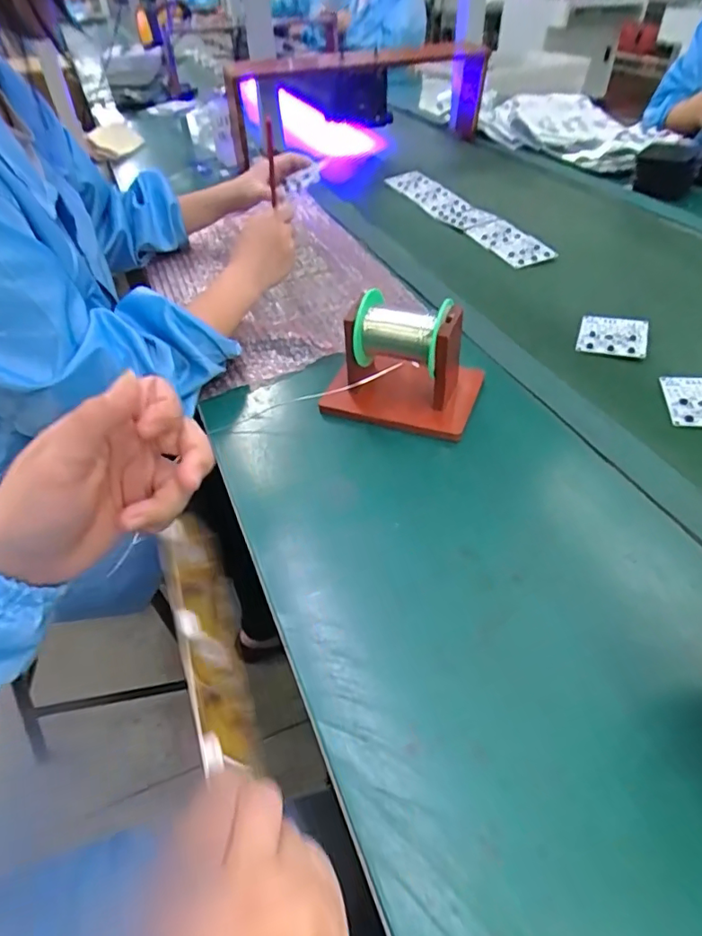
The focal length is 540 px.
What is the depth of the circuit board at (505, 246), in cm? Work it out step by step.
Endpoints: (465, 232), (557, 256)
Real span ≈ 13.7 cm
Span in pixels = √((557 - 465)² + (256 - 232)²) = 95 px
Depth = focal length × real span / span in pixels = 540 × 13.7 / 95 = 77.9 cm
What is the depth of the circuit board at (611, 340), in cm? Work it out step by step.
Endpoints: (578, 333), (648, 341)
Real span ≈ 7.6 cm
Span in pixels = √((648 - 578)² + (341 - 333)²) = 70 px
Depth = focal length × real span / span in pixels = 540 × 7.6 / 70 = 58.6 cm
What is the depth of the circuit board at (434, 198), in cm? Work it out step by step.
Endpoints: (384, 181), (496, 217)
Real span ≈ 19.7 cm
Span in pixels = √((496 - 384)² + (217 - 181)²) = 118 px
Depth = focal length × real span / span in pixels = 540 × 19.7 / 118 = 90.2 cm
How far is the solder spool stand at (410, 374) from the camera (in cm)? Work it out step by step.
Endpoints: (345, 348), (483, 378)
Real span ≈ 12.8 cm
Span in pixels = √((483 - 345)² + (378 - 348)²) = 141 px
Depth = focal length × real span / span in pixels = 540 × 12.8 / 141 = 49.0 cm
